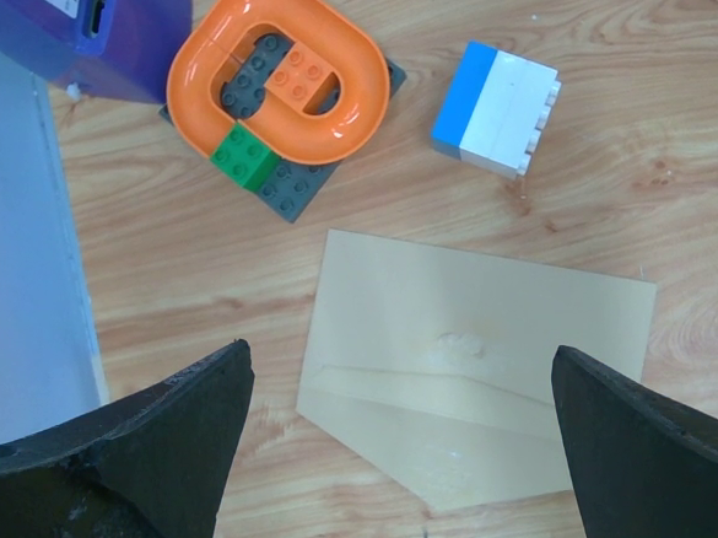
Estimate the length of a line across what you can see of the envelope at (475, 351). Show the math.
Physical size ≈ 16.9 cm
Edges: (448, 508), (492, 256)
Apparent size = √((492 - 448)² + (508 - 256)²) = 256 px
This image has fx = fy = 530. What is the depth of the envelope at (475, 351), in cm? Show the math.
Depth = focal length × physical size / apparent size = 530 × 16.9 / 256 = 35.0 cm
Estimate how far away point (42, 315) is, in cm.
38.9
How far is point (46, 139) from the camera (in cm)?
41.2
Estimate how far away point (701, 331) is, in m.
0.332
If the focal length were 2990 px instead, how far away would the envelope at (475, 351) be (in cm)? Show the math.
Depth = focal length × physical size / apparent size = 2990 × 16.9 / 256 = 197.4 cm
